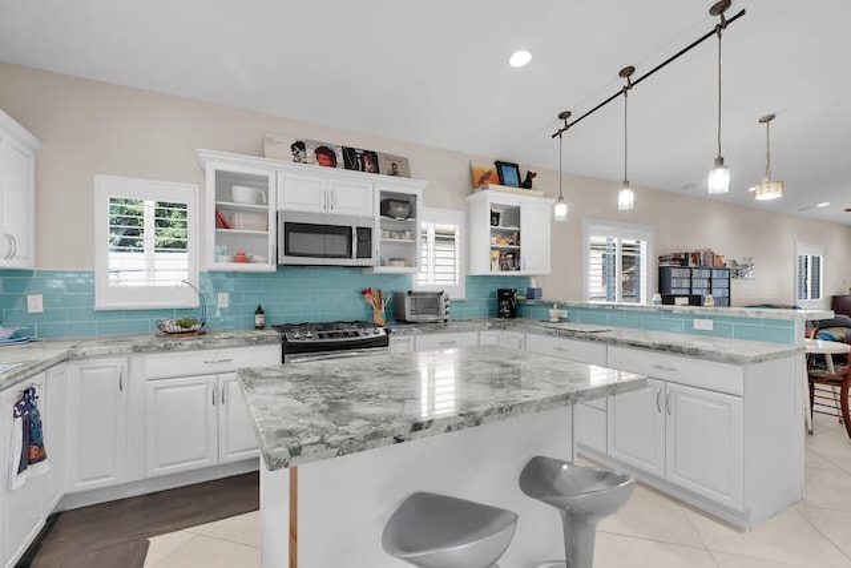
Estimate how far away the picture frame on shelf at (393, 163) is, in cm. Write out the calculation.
Edge pixels: (378, 162), (409, 167)
Actual span ≈ 30.7 cm
Span in pixels = √((409 - 378)² + (167 - 162)²) = 31 px
Focal length ≈ 400 px
Depth = focal length · actual span / span in pixels = 400 · 30.7 / 31 = 396.1 cm
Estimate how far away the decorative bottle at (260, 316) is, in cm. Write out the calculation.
Edge pixels: (259, 304), (259, 329)
Actual span ≈ 20.6 cm
Span in pixels = 329 - 304 = 25 px
Depth = focal length · actual span / span in pixels = 400 · 20.6 / 25 = 329.6 cm
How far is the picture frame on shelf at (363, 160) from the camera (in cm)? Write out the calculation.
Edge pixels: (342, 157), (378, 163)
Actual span ≈ 33.3 cm
Span in pixels = √((378 - 342)² + (163 - 157)²) = 36 px
Depth = focal length · actual span / span in pixels = 400 · 33.3 / 36 = 370.0 cm
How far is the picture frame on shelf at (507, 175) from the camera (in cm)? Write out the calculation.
Edge pixels: (507, 161), (507, 186)
Actual span ≈ 27.8 cm
Span in pixels = 186 - 161 = 25 px
Depth = focal length · actual span / span in pixels = 400 · 27.8 / 25 = 444.8 cm
